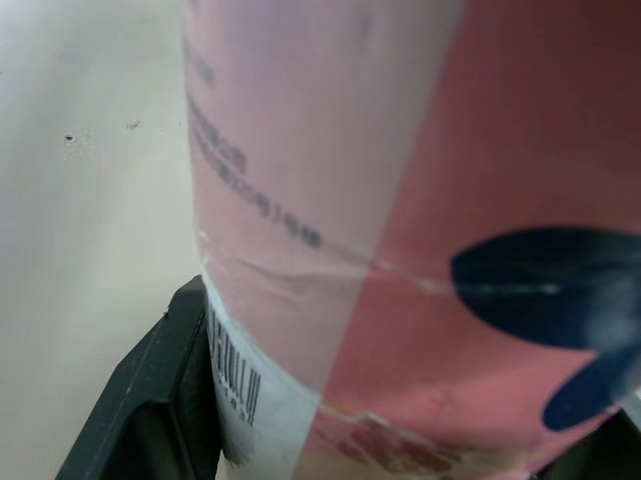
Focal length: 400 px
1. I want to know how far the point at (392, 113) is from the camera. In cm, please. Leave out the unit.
5.1
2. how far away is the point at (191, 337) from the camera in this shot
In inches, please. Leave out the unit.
2.5
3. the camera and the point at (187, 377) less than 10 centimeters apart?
yes
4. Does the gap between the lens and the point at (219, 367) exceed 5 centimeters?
yes
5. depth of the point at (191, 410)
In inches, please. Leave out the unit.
2.5
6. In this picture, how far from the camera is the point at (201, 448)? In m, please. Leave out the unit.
0.067
